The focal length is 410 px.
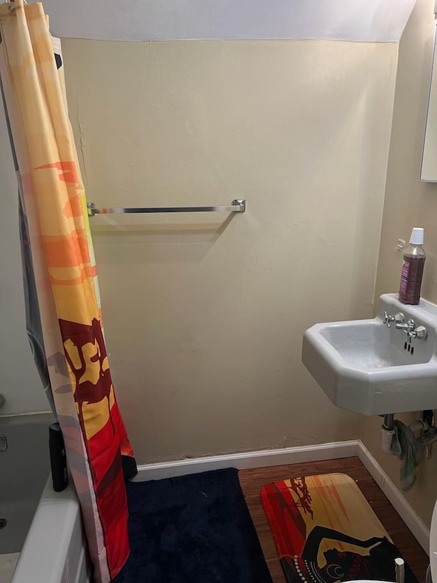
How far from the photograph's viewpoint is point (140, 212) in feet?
5.03

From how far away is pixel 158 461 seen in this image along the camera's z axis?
6.30 feet

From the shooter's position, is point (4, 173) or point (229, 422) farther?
point (229, 422)

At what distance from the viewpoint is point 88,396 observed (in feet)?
4.25

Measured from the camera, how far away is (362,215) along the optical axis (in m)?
1.72

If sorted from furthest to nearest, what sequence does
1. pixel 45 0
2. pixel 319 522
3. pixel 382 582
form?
pixel 319 522 → pixel 45 0 → pixel 382 582

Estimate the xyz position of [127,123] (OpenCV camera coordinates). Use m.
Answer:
(-0.33, -0.61, 1.50)

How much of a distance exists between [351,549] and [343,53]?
1858 mm

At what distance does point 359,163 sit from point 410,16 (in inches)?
20.4

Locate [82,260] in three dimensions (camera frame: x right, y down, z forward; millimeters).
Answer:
(-419, -95, 1274)

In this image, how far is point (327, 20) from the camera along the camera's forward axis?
147 cm

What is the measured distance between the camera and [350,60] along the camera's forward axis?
155cm

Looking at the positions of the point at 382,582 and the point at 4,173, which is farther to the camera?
the point at 4,173

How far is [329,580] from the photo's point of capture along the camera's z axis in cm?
144

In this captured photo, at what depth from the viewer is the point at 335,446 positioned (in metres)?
2.03

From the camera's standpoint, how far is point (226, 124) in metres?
1.55

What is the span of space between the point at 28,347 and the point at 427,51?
6.06 ft

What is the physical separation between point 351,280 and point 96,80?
1276 millimetres

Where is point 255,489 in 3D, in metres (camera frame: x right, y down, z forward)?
(0.16, 0.89, 1.86)

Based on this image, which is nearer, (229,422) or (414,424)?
(414,424)

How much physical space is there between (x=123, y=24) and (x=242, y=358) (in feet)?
4.42

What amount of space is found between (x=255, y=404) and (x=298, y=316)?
1.51 ft

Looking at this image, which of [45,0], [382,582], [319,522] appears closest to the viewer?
[382,582]
